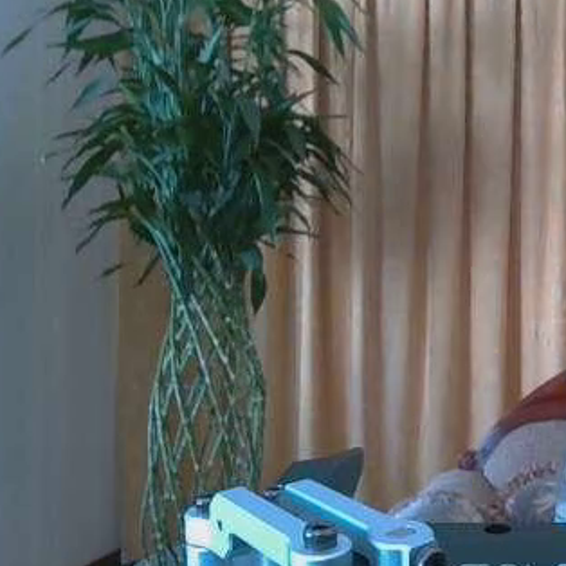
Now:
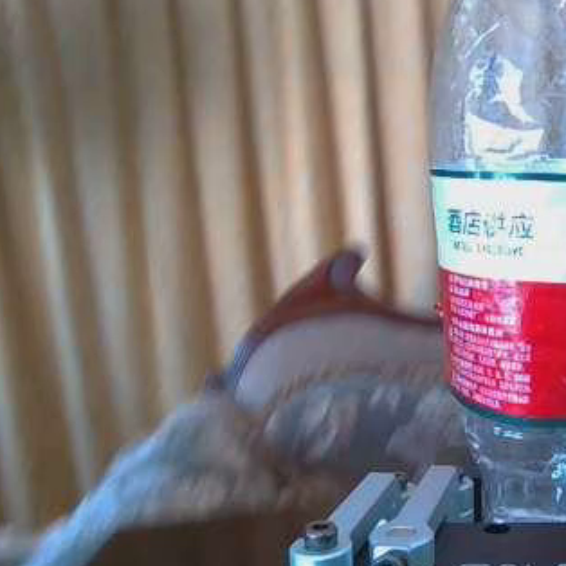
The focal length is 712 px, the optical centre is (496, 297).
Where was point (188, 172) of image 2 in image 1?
[463, 283]
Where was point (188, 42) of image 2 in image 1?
[475, 180]
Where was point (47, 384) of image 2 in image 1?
[338, 445]
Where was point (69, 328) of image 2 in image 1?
[359, 402]
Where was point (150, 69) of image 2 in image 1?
[445, 201]
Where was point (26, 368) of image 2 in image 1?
[325, 429]
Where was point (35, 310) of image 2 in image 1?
[337, 384]
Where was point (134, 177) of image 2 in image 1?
[422, 285]
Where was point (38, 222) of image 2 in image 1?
[350, 315]
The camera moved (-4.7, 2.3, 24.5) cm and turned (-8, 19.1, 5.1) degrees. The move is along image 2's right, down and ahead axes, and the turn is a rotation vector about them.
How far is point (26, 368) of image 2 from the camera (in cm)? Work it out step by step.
In image 1: (325, 429)
Lens distortion: too large to triangulate
Depth ≈ 201.5 cm
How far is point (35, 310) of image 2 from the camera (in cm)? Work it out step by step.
In image 1: (337, 384)
Lens distortion: too large to triangulate
Depth ≈ 200.9 cm
